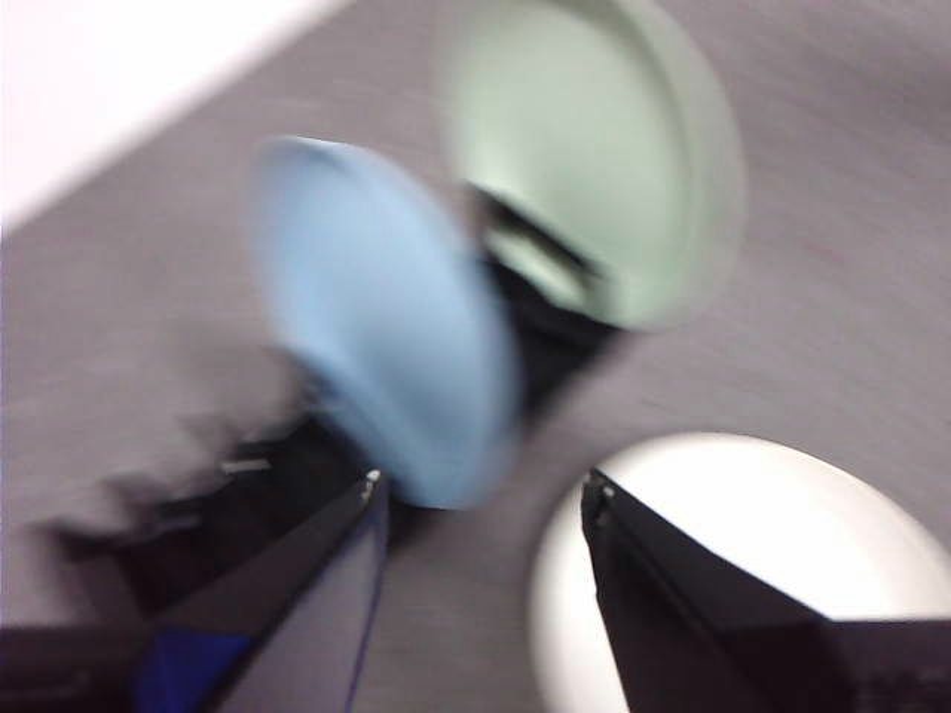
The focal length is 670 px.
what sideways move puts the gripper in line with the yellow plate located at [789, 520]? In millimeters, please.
Around 168 millimeters to the right.
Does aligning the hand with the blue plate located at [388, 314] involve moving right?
No
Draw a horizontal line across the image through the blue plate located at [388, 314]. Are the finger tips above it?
No.
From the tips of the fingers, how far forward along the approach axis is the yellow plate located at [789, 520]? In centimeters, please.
Around 20.6 centimeters to go.
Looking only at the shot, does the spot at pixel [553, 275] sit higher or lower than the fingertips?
The spot at pixel [553, 275] is higher in the shot.
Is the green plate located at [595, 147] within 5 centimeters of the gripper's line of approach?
No
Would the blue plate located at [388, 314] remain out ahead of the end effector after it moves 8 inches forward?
Yes
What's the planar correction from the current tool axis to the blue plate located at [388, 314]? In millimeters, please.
The gripper should go 60 millimeters to the left and 47 millimeters down.
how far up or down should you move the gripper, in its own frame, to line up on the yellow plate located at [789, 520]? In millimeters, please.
You'd move 145 millimeters down.
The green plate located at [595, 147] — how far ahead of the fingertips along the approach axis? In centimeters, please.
Still 32.2 centimeters.
